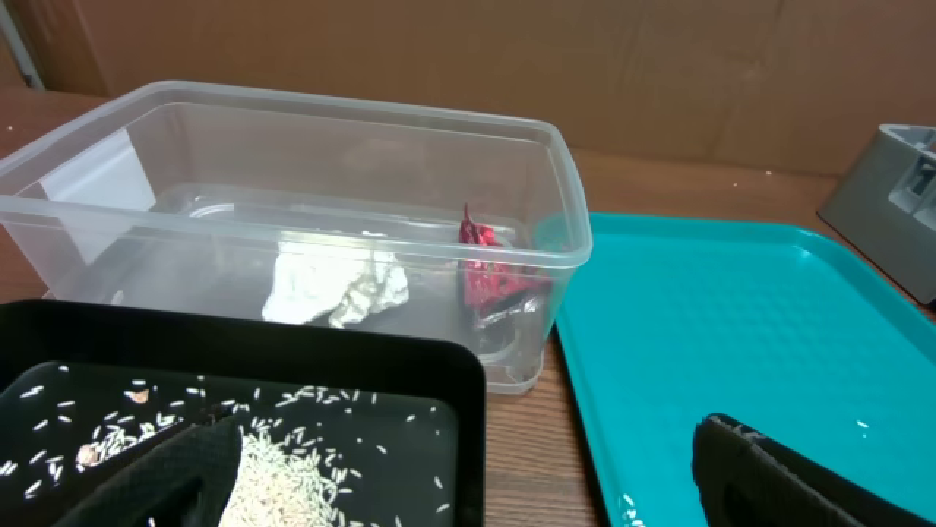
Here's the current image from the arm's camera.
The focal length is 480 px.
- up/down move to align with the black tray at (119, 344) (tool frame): 0.09 meters down
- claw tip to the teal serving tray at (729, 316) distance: 0.34 meters
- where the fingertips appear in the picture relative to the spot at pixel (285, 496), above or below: above
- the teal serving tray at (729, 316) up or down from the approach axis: down
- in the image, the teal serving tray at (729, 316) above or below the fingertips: above
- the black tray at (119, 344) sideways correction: 0.20 meters to the left
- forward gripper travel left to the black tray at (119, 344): 0.15 meters
